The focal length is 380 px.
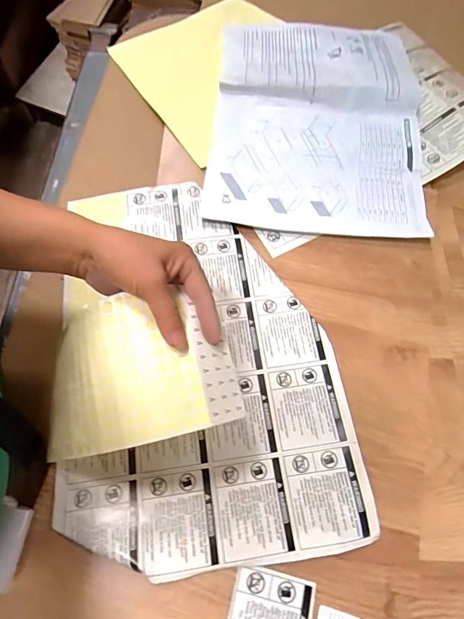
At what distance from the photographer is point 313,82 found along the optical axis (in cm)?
52.3

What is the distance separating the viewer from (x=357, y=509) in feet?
1.148

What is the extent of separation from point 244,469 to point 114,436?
0.455ft

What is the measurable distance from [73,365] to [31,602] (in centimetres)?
20.5

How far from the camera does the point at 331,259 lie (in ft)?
1.497

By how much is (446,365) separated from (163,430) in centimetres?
31.4

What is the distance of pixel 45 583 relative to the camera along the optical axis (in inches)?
13.02

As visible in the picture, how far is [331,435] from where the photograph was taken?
0.379m

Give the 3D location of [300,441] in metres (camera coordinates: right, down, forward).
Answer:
(0.070, 0.134, 0.381)

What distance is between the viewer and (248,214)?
0.467 m

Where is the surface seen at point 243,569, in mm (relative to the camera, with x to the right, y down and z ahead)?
(10, 235, 340)

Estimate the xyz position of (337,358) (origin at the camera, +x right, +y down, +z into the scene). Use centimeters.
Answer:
(11.6, 5.3, 41.3)

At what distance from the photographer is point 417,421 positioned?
393 millimetres

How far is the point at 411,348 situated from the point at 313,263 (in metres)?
0.147

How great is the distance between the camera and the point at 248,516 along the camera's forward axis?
13.89 inches

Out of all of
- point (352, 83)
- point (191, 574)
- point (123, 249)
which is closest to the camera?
point (123, 249)

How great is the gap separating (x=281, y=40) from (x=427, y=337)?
0.478m

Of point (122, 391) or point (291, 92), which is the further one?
point (291, 92)

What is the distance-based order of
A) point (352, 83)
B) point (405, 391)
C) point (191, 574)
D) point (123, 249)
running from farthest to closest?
1. point (352, 83)
2. point (405, 391)
3. point (191, 574)
4. point (123, 249)

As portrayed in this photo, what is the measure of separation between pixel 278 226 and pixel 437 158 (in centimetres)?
24.1

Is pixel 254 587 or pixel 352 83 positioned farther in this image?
pixel 352 83

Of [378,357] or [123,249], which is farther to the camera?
[378,357]

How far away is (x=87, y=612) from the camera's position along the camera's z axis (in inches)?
12.74
